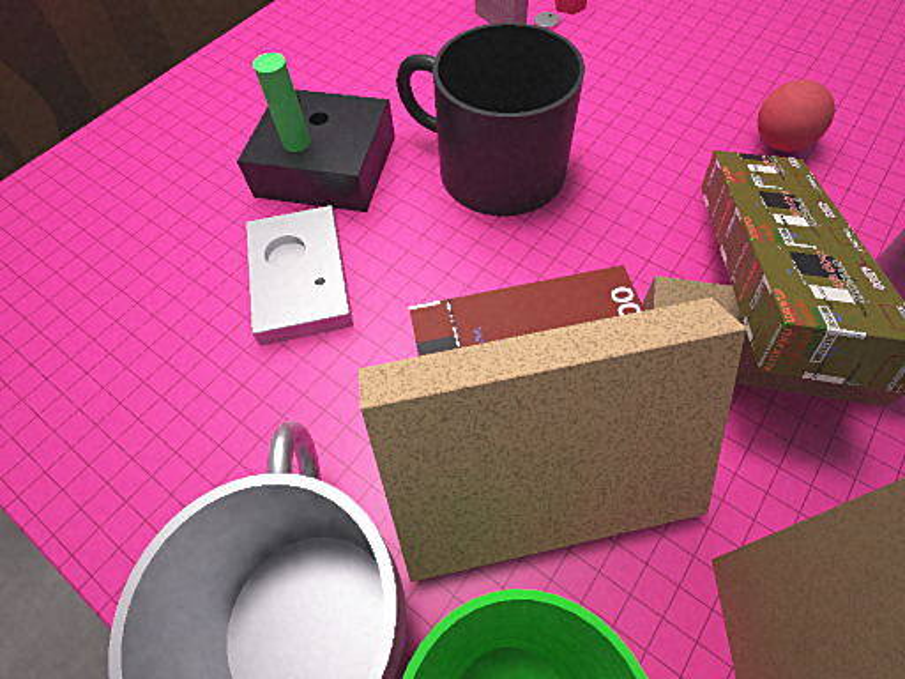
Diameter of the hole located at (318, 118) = 0.5 inches
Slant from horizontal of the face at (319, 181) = 89 degrees
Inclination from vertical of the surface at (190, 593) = 4 degrees
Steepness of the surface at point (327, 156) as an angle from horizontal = 0 degrees
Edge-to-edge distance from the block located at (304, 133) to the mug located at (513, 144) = 0.3 inches
